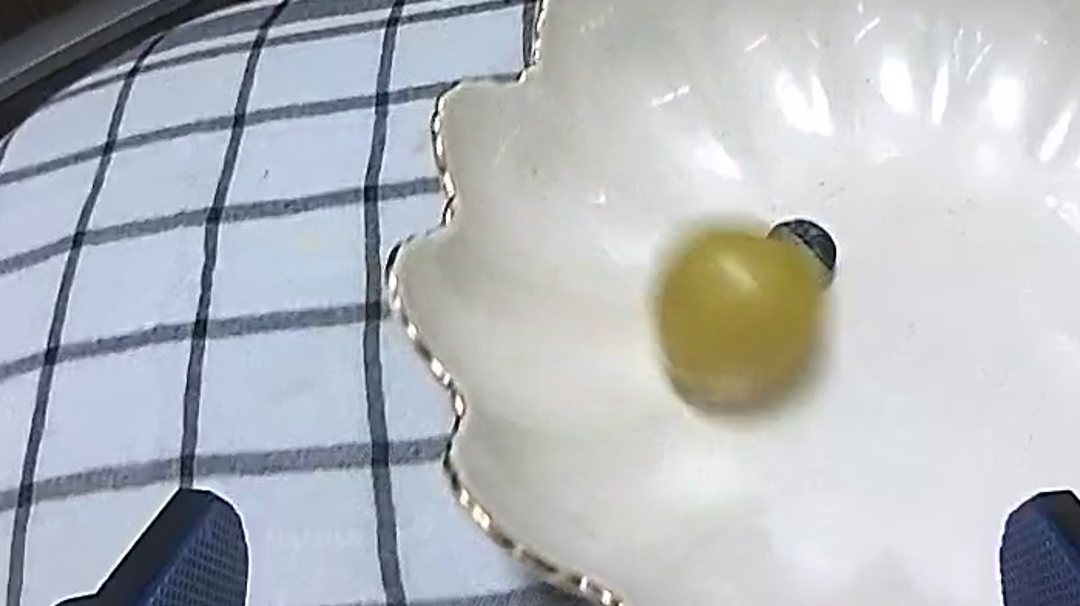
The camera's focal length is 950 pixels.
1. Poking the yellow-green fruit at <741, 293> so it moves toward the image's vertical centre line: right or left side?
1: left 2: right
2
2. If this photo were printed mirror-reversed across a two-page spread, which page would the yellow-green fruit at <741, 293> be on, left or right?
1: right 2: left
2
